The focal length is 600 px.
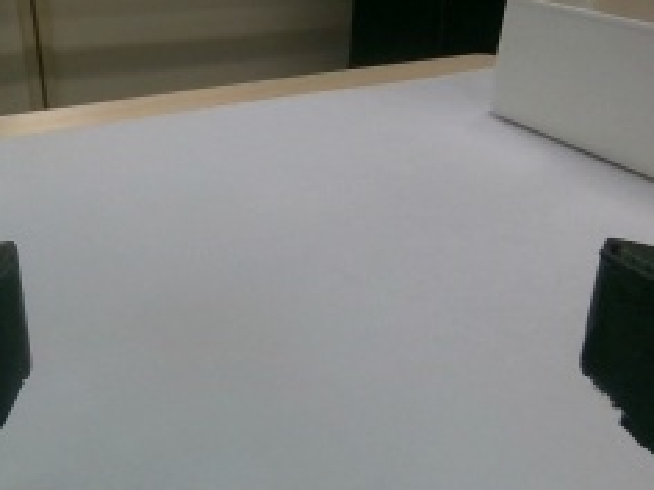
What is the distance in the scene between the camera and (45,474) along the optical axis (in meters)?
0.18

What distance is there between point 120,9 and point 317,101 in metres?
1.17

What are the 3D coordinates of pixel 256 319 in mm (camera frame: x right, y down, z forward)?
(-31, 32, 257)

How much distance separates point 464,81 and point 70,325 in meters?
0.45

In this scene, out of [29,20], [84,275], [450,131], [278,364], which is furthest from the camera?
[29,20]

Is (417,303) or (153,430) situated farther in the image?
(417,303)

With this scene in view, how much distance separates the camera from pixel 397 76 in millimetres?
642

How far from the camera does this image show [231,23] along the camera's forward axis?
5.406ft

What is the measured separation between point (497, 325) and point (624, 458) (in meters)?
0.07

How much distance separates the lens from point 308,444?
207 mm

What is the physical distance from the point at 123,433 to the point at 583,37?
38.8 cm

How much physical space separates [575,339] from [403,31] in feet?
4.46

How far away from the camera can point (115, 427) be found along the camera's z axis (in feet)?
0.65

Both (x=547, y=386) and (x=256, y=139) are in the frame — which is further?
(x=256, y=139)

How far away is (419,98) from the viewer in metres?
0.52

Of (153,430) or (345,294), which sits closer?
(153,430)

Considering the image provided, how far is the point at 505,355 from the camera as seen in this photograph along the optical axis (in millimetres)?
260

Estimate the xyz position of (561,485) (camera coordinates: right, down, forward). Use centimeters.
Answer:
(7.4, 7.8, 20.7)

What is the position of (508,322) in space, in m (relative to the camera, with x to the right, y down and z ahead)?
(0.078, 0.034, 0.278)

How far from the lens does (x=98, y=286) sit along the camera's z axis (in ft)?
0.86

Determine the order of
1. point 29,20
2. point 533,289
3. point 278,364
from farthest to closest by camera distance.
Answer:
point 29,20, point 533,289, point 278,364

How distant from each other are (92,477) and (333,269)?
0.494ft

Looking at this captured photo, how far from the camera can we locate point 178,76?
1627 millimetres
